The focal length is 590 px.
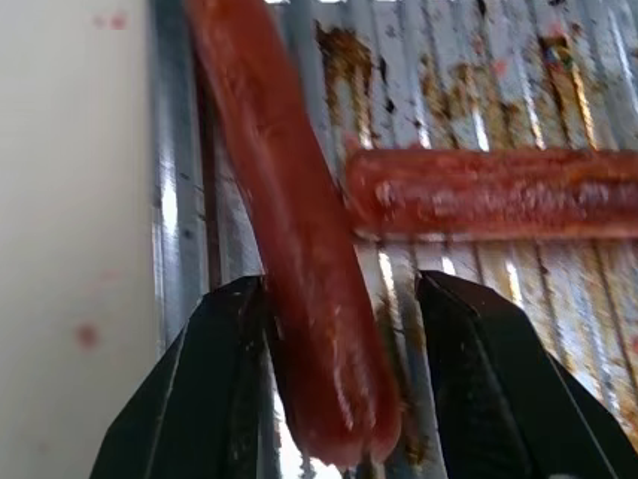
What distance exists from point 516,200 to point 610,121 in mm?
41

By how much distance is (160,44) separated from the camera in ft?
0.40

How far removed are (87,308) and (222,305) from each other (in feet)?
0.13

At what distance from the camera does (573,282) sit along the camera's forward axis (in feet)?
0.39

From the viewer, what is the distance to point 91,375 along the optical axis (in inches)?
4.21

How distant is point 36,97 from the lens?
4.90 inches

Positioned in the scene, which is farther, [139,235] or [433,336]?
[139,235]

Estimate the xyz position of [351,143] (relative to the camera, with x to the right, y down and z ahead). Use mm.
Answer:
(7, -20, 123)

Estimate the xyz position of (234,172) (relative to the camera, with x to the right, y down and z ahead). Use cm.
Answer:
(-1.6, -1.3, 11.2)

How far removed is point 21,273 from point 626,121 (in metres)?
0.13

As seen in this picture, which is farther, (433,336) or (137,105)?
(137,105)

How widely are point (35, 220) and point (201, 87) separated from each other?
0.139 ft

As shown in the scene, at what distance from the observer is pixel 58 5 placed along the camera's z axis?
0.435ft

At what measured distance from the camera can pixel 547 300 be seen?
117 mm

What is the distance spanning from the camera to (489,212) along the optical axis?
111mm

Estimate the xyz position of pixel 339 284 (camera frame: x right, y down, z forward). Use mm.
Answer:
(3, 7, 96)

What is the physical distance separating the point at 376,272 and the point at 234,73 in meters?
0.05

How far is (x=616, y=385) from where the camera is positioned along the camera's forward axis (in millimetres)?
112

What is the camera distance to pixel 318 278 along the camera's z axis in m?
0.10

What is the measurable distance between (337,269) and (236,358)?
30 mm

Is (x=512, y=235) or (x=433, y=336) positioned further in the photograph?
(x=512, y=235)
